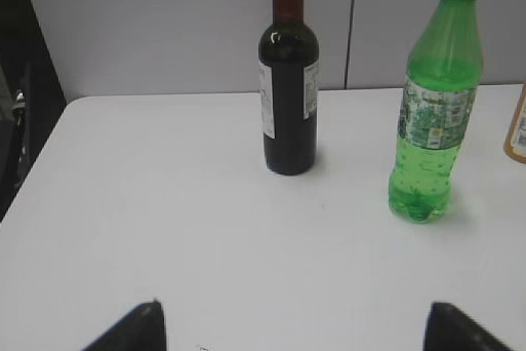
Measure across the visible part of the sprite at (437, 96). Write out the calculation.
Actual size ≈ 5.7 cm
Endpoints: (403, 91), (473, 102)
Size in the image = √((473 - 403)² + (102 - 91)²) = 71 px
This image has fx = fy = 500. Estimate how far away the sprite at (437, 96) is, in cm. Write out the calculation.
Depth = focal length · actual size / size in the image = 500 · 5.7 / 71 = 40.1 cm
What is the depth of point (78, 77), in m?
0.66
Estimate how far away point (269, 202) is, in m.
0.51
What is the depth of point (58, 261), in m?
0.45
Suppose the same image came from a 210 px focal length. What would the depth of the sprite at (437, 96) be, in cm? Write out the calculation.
Depth = focal length · actual size / size in the image = 210 · 5.7 / 71 = 16.9 cm
